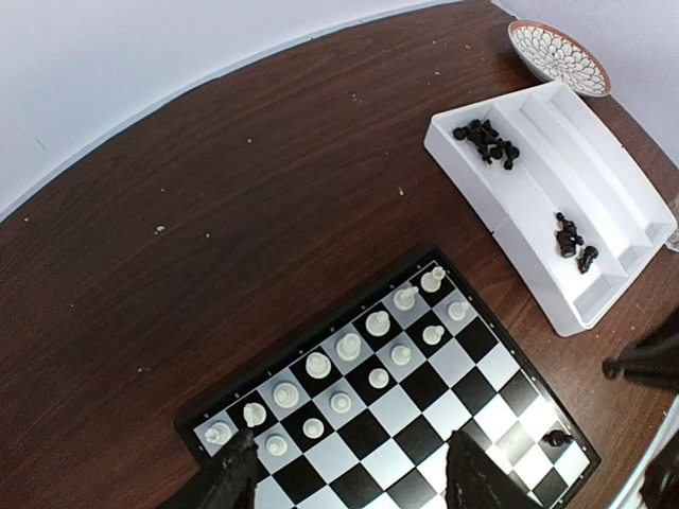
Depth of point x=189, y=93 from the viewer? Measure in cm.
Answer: 40.3 cm
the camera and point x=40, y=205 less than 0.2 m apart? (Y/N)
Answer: N
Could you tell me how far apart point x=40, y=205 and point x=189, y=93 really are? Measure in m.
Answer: 0.243 m
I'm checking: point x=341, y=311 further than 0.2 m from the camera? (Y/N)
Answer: Y
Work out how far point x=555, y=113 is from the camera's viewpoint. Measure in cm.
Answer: 43.8 cm
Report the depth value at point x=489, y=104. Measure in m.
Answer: 0.375 m
